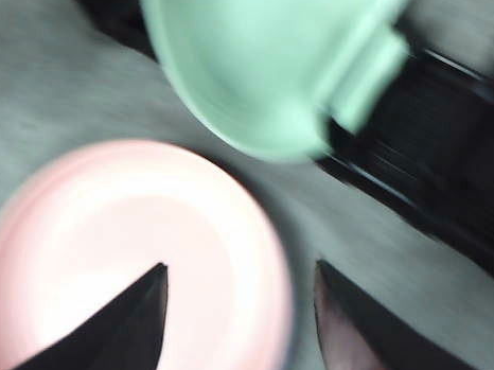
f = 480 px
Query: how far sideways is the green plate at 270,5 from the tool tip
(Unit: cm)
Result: Right by 2.0 centimetres.
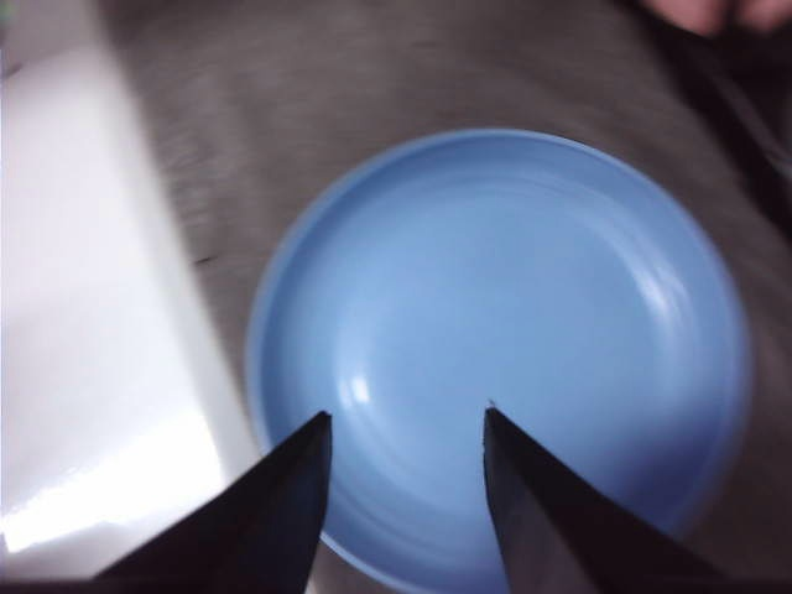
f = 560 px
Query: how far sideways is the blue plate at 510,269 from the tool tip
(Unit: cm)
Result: Right by 4.7 centimetres.
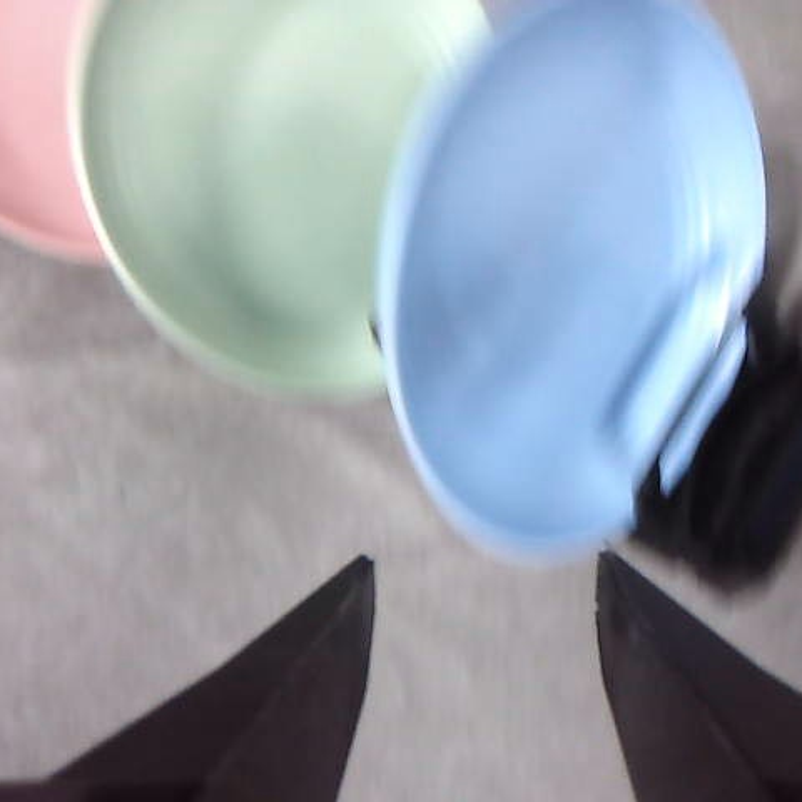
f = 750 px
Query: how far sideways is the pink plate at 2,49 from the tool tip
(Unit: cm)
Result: Left by 24.3 centimetres.
